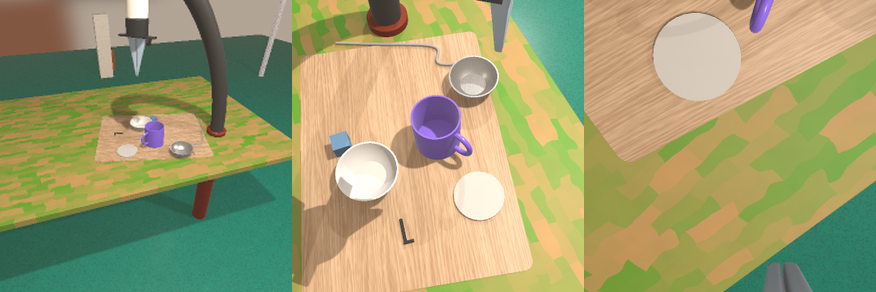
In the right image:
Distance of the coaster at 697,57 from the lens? 41.6 cm
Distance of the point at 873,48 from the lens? 41.5 cm
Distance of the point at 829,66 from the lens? 42.3 cm
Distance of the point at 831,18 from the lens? 40.3 cm
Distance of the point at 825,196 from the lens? 48.6 cm
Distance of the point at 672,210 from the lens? 49.7 cm
